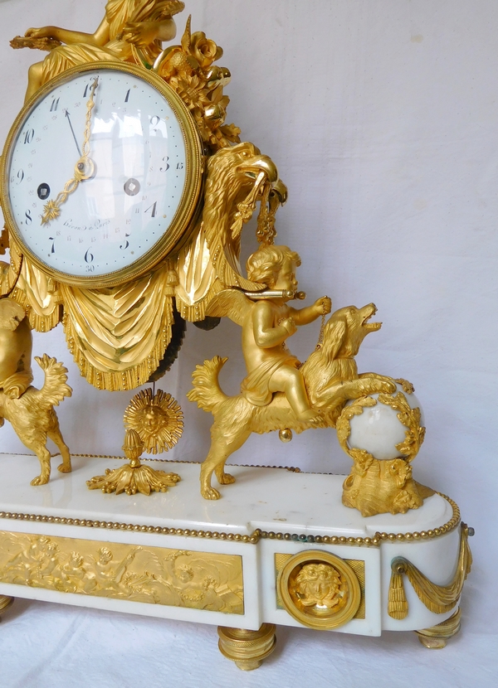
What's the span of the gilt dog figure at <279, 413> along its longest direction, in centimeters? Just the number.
13.1

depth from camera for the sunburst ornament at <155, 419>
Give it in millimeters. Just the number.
514

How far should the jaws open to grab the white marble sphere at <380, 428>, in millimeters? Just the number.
44

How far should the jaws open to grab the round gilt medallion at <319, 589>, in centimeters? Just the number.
4.6

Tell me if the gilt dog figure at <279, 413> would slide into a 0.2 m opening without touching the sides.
yep

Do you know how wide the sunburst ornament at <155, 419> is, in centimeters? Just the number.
3.5

